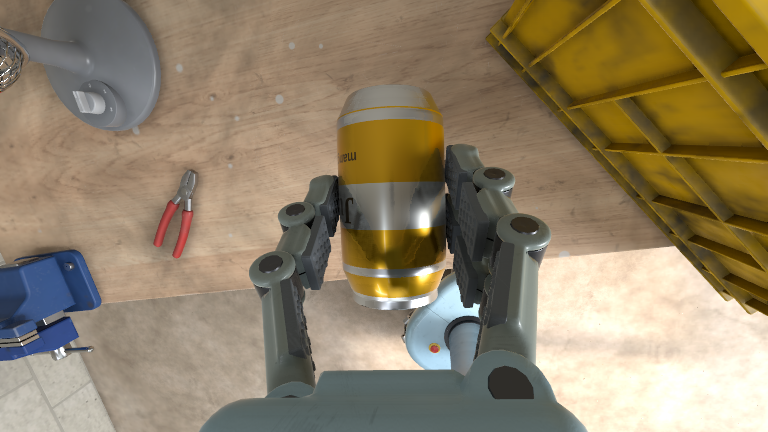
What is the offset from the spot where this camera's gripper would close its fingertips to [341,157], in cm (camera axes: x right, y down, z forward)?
(-2.3, -1.8, -0.8)

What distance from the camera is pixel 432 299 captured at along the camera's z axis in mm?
142

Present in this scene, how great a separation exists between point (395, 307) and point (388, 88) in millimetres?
94

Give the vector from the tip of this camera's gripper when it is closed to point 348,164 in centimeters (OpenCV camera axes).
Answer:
(-1.9, -1.4, -1.2)

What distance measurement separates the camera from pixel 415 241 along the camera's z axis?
12.9 centimetres

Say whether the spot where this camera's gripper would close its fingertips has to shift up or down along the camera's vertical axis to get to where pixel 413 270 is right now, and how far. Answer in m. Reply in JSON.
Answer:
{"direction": "down", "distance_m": 0.032}

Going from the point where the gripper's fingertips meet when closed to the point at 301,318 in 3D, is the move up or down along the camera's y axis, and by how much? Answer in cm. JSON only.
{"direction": "down", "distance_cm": 3.9}

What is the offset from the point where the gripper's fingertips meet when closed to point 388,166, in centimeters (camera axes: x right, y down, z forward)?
(-0.2, -1.1, -2.0)

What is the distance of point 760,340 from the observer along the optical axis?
127.3 centimetres

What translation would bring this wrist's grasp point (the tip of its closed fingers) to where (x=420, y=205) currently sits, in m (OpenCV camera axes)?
(0.012, 0.004, -0.017)

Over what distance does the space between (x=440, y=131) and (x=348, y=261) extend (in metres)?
0.072

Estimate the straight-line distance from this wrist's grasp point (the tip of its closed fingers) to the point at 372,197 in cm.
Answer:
2.0

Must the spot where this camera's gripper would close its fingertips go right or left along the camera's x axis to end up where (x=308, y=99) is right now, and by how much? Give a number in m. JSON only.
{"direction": "left", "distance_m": 0.118}

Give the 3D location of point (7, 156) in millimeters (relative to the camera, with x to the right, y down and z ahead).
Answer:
(-714, -113, 577)

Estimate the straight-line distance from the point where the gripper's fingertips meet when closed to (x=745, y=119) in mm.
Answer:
212

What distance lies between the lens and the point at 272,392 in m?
0.068

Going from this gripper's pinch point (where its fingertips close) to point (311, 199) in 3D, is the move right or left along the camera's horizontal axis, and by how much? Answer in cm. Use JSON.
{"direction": "left", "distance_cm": 3.5}

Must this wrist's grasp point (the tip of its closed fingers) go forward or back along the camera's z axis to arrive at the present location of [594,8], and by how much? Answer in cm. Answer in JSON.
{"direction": "forward", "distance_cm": 8.2}

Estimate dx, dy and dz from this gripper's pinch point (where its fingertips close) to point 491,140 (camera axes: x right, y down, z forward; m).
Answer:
(0.149, -0.098, 0.285)

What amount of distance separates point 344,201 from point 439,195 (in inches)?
1.69
